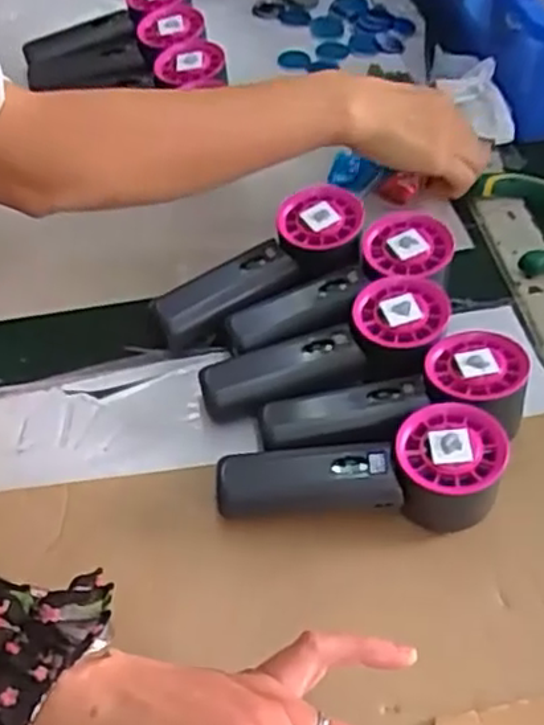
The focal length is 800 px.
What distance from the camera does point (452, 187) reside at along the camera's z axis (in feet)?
1.96

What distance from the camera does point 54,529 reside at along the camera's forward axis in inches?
17.84

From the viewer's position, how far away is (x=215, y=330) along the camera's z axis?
1.778 ft

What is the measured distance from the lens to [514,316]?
0.57 metres

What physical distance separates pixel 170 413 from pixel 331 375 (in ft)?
0.35

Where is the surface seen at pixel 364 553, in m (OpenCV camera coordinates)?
(0.051, 0.110, 0.450)

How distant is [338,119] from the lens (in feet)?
1.80

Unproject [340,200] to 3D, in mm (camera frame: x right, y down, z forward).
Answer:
(44, -106, 561)

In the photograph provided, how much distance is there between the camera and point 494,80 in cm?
69.9

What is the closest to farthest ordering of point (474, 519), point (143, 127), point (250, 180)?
point (474, 519) < point (143, 127) < point (250, 180)

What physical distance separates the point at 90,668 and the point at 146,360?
267 mm

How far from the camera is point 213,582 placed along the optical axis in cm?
43.8

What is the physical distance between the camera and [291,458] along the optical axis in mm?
453

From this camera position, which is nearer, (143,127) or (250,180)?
(143,127)

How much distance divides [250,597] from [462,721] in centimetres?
12.5

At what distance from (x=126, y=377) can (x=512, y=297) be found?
0.28m

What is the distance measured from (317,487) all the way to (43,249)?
12.32 inches

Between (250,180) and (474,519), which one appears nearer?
(474,519)

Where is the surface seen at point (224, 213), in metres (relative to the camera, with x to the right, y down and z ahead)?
(-0.037, -0.105, 0.594)

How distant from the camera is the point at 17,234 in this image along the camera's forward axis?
2.072ft

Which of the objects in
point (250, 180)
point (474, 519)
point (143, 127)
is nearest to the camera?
point (474, 519)

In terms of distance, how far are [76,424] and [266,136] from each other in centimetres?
22.0
